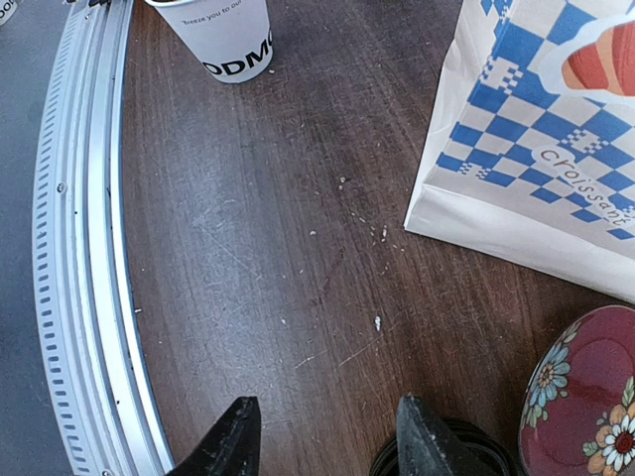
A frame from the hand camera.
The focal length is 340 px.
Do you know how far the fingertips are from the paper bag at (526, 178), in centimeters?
11.3 cm
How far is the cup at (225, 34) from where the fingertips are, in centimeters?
23.8 cm
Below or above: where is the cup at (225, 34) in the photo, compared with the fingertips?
Above
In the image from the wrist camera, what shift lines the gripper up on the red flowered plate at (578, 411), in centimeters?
19.5 cm right, 10.9 cm down
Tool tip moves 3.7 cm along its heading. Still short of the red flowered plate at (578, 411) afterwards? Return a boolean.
True
